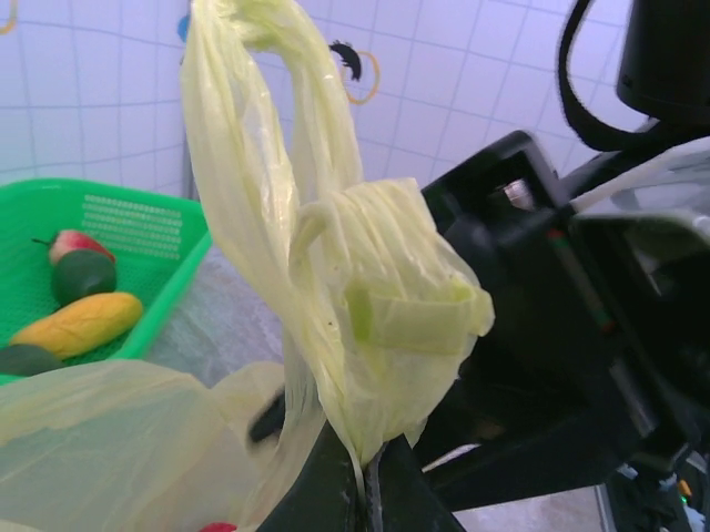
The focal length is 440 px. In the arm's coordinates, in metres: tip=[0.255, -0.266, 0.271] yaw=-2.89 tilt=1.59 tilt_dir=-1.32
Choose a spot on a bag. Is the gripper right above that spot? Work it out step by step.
Bag: at (381, 309)
Where the gripper would land: (359, 417)
Error right in the image ≈ -0.002 m
Error up in the image ≈ 0.000 m
Image right, in the arm's axes = (cos(yaw), sin(yaw)) = (cos(-2.89), sin(-2.89)) = (-0.969, -0.249)
Image up, in the arm's axes = (-sin(yaw), cos(yaw)) = (0.249, -0.969)
Move = error right × image right + error up × image up = -0.002 × (-0.969, -0.249) + 0.000 × (0.249, -0.969) = (0.002, 0.000) m
Goal = tip + move = (0.255, -0.266) + (0.002, 0.000) = (0.257, -0.266) m
Length of the move = √(0.002² + 0.000²) = 0.002 m
Lined up (within 0.02 m)? 0.002 < 0.02, so yes
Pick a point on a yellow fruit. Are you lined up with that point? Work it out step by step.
Yellow fruit: at (87, 324)
Where the gripper would land: (359, 417)
Error right in the image ≈ -0.226 m
Error up in the image ≈ 0.282 m
Image right, in the arm's axes = (cos(yaw), sin(yaw)) = (cos(-2.89), sin(-2.89)) = (-0.969, -0.249)
Image up, in the arm's axes = (-sin(yaw), cos(yaw)) = (0.249, -0.969)
Move = error right × image right + error up × image up = -0.226 × (-0.969, -0.249) + 0.282 × (0.249, -0.969) = (0.289, -0.217) m
Goal = tip + move = (0.255, -0.266) + (0.289, -0.217) = (0.544, -0.483) m
Length of the move = √(0.289² + (-0.217)²) = 0.361 m
Lined up (within 0.02 m)? 0.361 ≥ 0.02, so no
